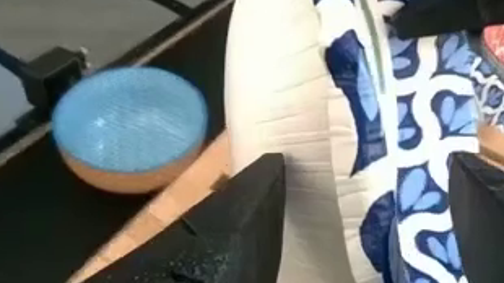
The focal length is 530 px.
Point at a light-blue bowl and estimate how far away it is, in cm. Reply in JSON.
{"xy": [130, 116], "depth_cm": 46.3}
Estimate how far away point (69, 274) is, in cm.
37.8
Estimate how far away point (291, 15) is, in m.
0.117
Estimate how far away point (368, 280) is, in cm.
11.6
